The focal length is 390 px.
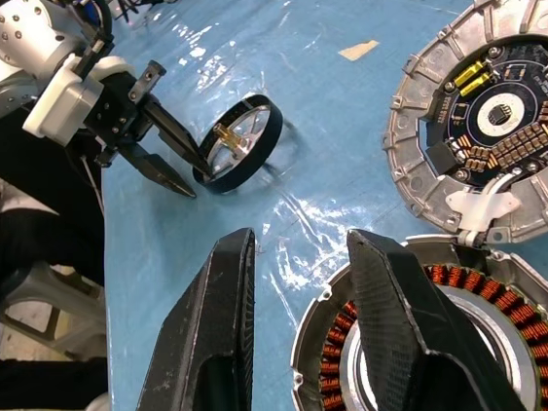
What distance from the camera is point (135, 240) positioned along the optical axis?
0.33m

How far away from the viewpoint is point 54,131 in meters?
0.22

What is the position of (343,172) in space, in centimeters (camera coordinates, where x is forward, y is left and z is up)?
(24.8, -4.4, 2.0)

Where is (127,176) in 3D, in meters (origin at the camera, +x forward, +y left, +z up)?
(0.405, 0.154, 0.030)

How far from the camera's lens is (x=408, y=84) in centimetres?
17.1

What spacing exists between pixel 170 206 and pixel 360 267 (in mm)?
258

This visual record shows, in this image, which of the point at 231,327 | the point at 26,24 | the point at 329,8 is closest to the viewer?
the point at 231,327

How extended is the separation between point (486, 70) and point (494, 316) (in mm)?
90

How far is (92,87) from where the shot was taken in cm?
22.3

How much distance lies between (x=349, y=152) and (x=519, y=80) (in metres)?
0.12

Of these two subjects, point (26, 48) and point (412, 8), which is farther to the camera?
point (412, 8)

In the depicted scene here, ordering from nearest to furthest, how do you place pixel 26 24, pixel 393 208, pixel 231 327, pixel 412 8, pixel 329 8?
pixel 231 327
pixel 393 208
pixel 26 24
pixel 412 8
pixel 329 8

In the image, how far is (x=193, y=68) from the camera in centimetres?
49.2

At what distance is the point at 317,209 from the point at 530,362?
0.456ft

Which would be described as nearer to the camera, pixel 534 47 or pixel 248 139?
pixel 534 47

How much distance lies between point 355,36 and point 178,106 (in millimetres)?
214

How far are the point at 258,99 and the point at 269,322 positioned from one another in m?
0.17

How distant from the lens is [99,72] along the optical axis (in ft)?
0.85

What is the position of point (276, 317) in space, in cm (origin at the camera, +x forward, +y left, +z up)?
(21.3, -0.2, -6.1)

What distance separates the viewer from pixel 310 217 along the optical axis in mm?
240

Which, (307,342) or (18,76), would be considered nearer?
(307,342)

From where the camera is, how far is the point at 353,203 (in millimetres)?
229

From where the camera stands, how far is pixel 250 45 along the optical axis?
0.44m
